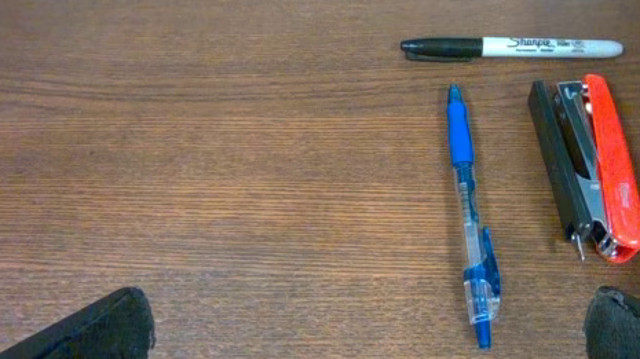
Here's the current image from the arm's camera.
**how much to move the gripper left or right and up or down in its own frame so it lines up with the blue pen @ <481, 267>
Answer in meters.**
0.049 right / 0.063 down

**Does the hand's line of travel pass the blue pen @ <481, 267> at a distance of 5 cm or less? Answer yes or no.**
No

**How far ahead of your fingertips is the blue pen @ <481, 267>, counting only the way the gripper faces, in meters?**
0.087

